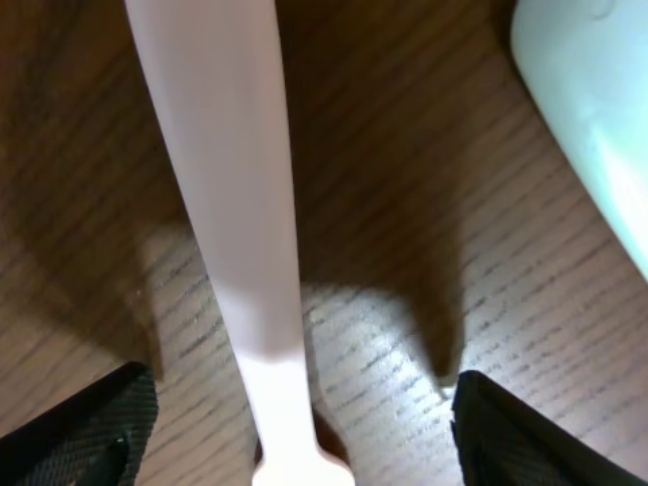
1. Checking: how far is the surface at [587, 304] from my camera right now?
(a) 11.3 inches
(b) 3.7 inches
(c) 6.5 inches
(b)
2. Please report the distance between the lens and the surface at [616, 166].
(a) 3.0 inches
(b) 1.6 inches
(a)
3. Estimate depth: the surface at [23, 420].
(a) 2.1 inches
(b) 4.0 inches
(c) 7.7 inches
(b)
